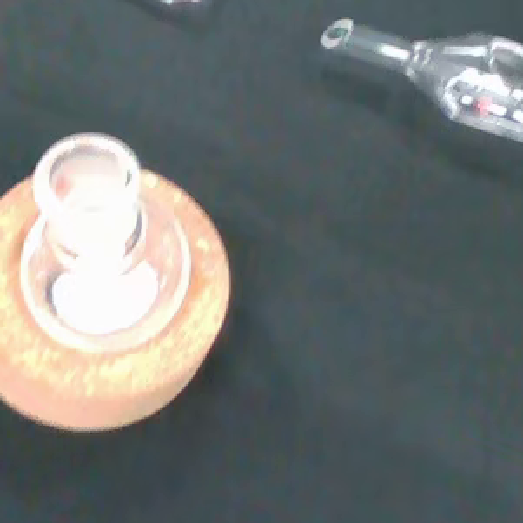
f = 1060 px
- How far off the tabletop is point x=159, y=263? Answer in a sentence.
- It's 1.4 in up.
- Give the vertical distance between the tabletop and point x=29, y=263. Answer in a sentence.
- It's 1.3 in up.
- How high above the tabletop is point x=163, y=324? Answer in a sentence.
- It's 1.1 in up.
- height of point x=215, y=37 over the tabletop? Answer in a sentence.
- It's 0.0 in up.
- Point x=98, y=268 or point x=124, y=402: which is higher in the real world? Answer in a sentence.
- Point x=98, y=268 is higher.
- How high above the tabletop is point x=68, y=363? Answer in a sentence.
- It's 1.1 in up.
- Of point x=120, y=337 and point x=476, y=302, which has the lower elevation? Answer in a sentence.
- It's point x=476, y=302.
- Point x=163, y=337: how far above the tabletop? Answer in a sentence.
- It's 1.1 in up.
